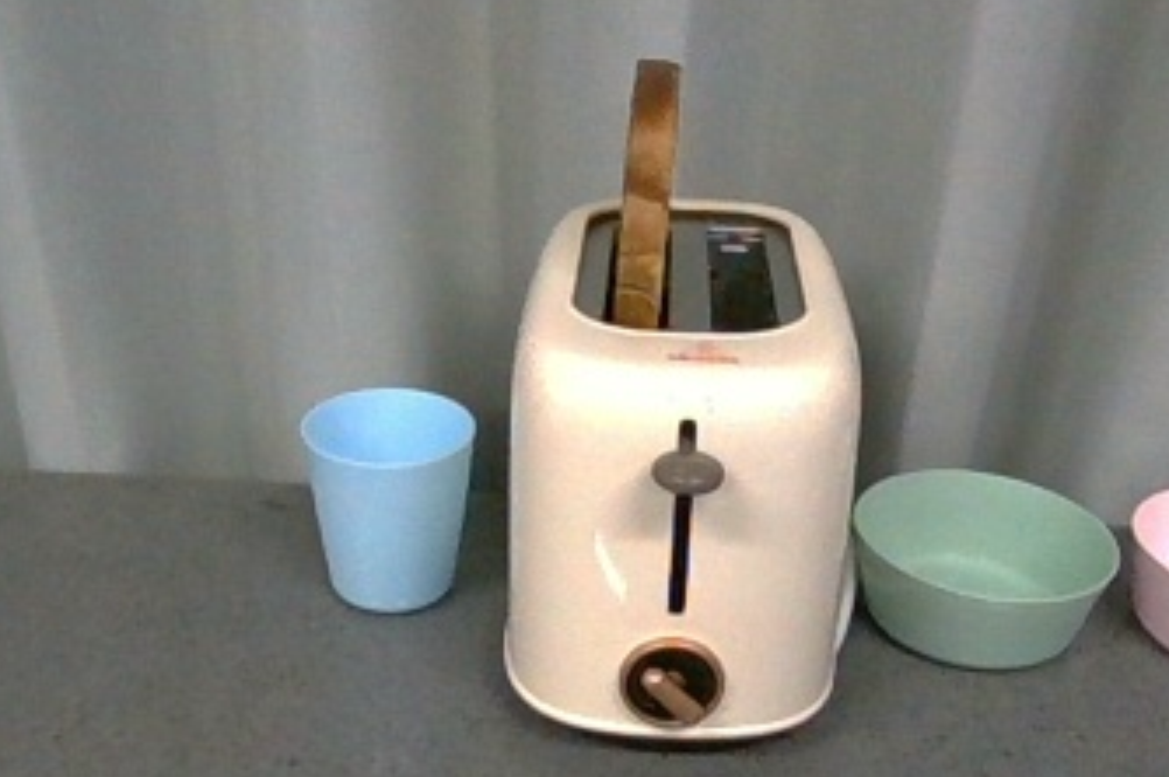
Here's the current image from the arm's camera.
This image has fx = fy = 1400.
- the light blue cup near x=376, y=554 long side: 10.6 cm
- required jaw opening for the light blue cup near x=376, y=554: 6.5 cm
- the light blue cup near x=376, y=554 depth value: 62.7 cm
